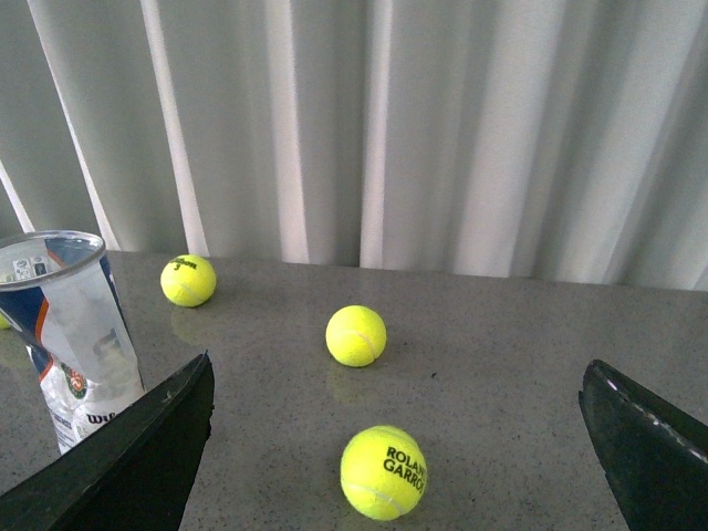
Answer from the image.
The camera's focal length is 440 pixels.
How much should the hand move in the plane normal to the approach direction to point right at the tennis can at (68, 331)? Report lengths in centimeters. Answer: The sideways and vertical offset from the gripper's axis to the tennis can at (68, 331) is 18.0 cm to the left and 9.3 cm down.
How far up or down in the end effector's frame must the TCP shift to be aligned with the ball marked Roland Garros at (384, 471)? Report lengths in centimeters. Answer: In the gripper frame, the vertical correction needed to align with the ball marked Roland Garros at (384, 471) is 20.8 cm down.
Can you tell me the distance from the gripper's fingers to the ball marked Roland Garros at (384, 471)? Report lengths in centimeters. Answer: About 24.1 cm from the ball marked Roland Garros at (384, 471).
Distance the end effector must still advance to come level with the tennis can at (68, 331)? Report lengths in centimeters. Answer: About 13.2 cm along the axis.
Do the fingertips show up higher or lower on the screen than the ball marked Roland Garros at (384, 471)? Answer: The fingertips are higher in the picture.
